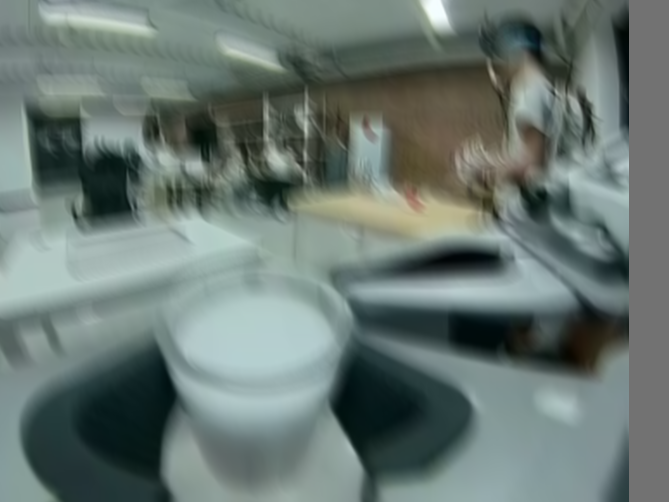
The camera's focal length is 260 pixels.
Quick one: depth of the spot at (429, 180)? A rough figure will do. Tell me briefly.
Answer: Depth: 11ft.
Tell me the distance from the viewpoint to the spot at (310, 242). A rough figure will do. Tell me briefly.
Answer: Maybe 9ft.
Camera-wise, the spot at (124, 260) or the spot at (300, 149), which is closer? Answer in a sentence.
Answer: I'd say the spot at (124, 260).
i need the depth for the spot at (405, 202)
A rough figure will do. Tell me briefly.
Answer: Looks like 5ft.
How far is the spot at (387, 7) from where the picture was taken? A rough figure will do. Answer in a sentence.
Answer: It's about 7ft away.
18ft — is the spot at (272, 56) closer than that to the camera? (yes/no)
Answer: yes
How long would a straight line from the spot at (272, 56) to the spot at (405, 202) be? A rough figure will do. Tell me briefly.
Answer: Best guess: 9ft.
